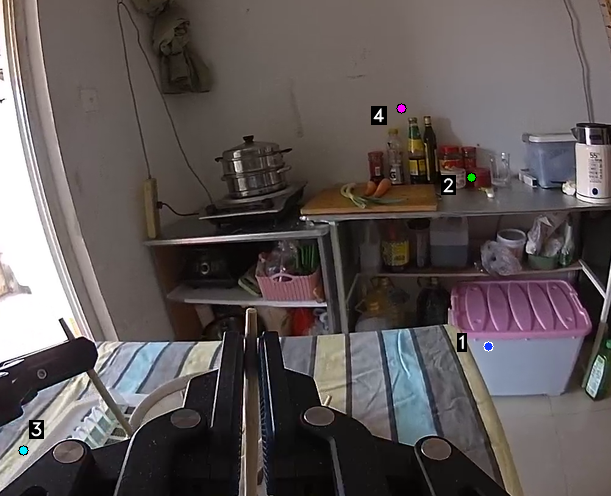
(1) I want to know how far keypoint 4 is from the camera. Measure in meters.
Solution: 1.41 m
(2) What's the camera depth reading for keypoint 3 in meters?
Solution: 0.35 m
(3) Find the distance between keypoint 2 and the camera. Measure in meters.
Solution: 1.31 m
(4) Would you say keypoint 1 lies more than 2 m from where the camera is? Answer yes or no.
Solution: no
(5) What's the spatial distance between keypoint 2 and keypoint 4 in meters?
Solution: 0.39 m
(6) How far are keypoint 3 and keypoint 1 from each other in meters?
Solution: 1.26 m
